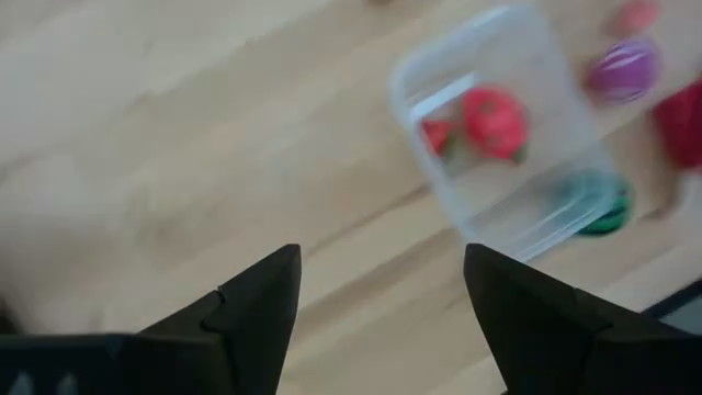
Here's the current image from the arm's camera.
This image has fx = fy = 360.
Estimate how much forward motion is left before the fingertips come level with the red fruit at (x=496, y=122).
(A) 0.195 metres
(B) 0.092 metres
A
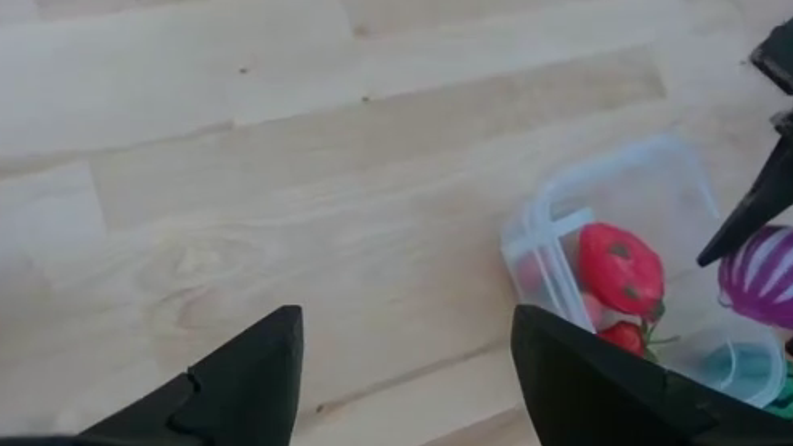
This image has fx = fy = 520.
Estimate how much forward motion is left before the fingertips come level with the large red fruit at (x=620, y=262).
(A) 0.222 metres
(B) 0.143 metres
A
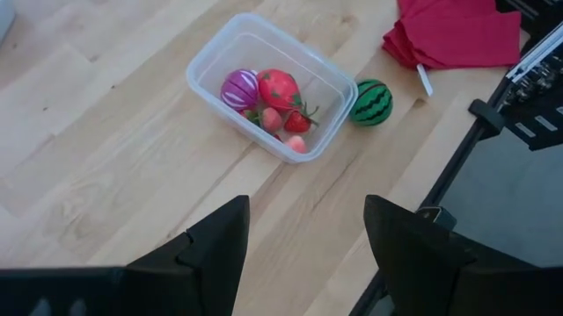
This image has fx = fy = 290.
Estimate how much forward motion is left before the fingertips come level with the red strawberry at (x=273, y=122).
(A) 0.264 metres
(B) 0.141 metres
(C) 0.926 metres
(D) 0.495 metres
A
